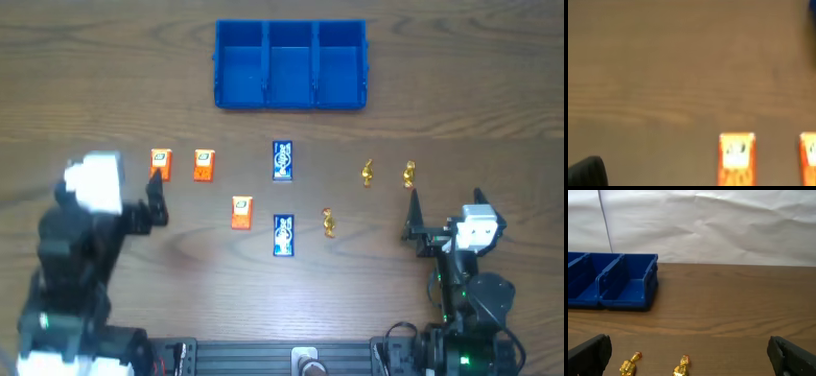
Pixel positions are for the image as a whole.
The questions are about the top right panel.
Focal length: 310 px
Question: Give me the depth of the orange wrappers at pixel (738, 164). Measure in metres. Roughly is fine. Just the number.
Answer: 0.32

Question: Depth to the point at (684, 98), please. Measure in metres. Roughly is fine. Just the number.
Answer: 0.38

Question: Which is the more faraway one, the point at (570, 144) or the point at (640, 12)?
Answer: point at (640, 12)

